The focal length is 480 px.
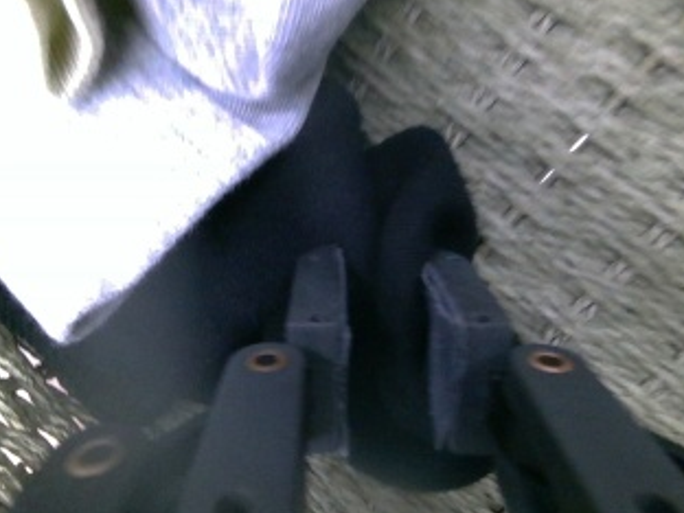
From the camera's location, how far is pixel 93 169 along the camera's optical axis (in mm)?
103

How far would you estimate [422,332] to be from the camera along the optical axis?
0.092m

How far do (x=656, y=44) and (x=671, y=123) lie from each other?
0.017 m

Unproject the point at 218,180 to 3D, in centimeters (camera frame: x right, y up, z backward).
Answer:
(-2.7, 1.6, -10.3)

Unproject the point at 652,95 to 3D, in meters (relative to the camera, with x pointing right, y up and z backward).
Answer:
(0.067, 0.035, -0.102)

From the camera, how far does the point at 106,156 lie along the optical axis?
10.3 cm

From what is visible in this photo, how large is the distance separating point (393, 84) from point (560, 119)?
0.128ft

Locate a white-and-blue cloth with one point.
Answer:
(90, 134)

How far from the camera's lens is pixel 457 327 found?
0.075 metres

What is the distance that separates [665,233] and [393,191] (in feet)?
0.204

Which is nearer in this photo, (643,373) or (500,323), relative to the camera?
(500,323)

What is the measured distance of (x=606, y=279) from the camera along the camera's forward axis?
0.359 feet

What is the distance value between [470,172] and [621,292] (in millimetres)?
44

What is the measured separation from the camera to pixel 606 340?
0.365 feet

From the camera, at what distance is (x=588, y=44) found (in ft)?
0.340

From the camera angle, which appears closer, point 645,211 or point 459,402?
point 459,402

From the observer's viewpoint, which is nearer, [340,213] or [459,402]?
[459,402]

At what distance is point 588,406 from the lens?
0.061 meters
